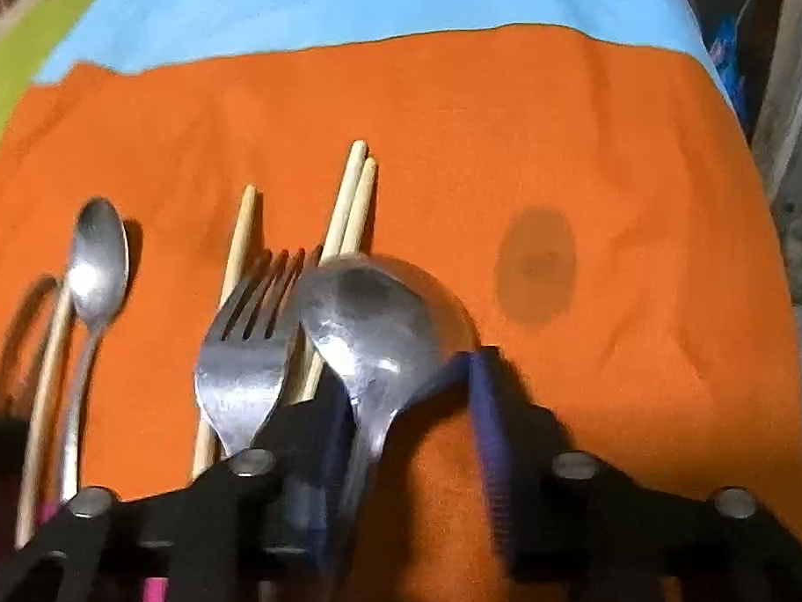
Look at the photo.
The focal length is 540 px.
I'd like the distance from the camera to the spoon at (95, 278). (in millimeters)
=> 158
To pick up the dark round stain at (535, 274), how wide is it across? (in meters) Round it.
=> 0.02
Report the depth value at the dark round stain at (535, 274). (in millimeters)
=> 131
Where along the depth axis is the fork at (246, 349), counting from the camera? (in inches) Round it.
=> 5
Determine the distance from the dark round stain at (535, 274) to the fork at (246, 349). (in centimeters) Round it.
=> 7
